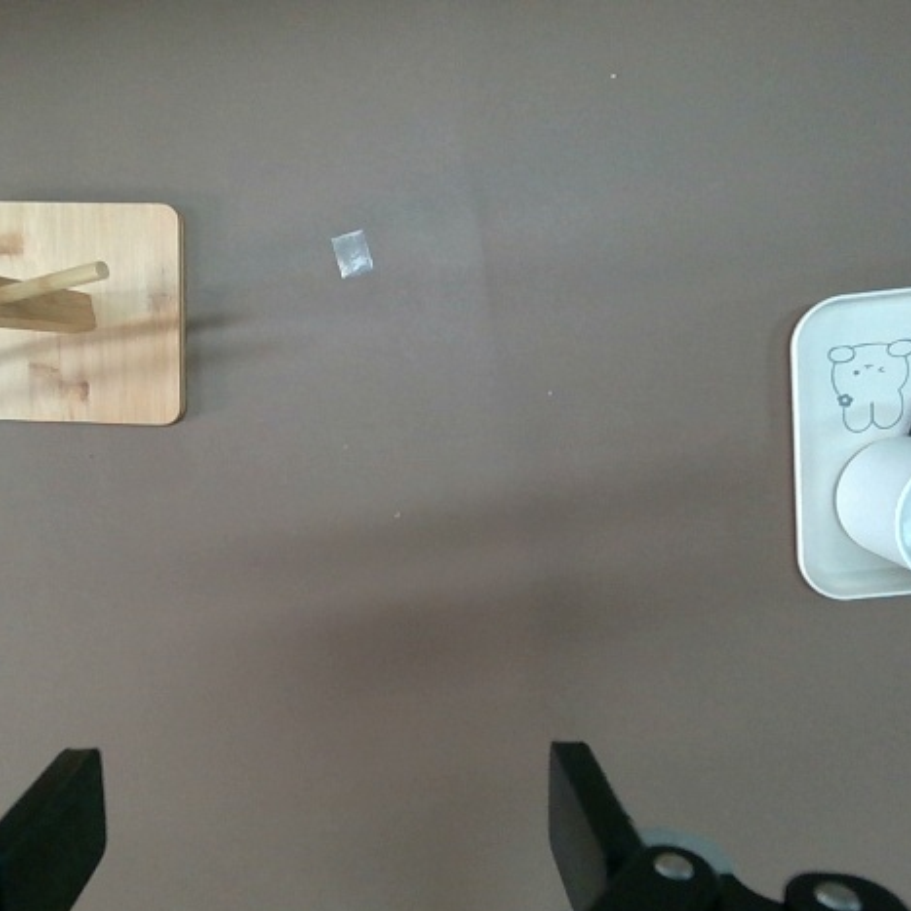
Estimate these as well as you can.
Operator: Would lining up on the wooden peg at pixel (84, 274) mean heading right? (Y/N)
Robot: N
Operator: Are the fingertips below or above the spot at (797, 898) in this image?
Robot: above
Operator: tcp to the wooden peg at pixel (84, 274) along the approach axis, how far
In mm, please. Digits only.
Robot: 251
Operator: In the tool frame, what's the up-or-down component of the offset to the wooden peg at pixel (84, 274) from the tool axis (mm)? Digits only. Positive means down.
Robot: -149
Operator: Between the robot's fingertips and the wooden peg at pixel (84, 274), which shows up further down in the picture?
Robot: the robot's fingertips
